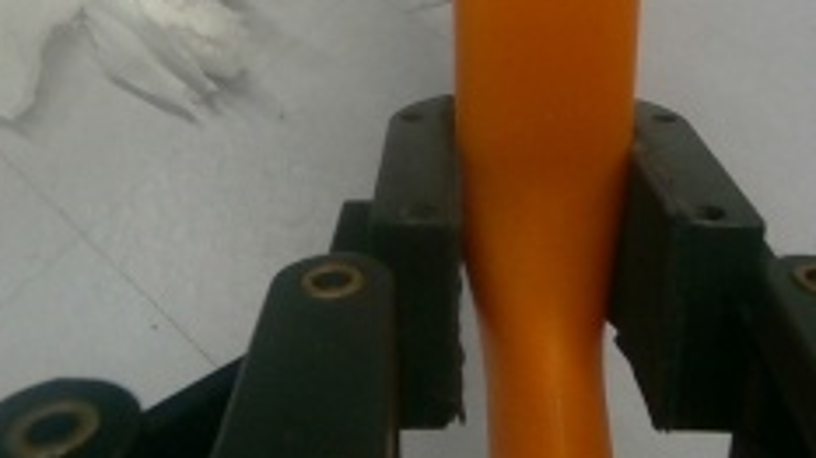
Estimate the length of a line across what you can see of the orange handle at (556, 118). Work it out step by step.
True size: about 2.0 cm
Endpoints: (460, 118), (632, 118)
Size in the image = 632 - 460 = 172 px
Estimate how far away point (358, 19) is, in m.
0.196
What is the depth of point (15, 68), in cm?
19.1
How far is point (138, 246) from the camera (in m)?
0.167
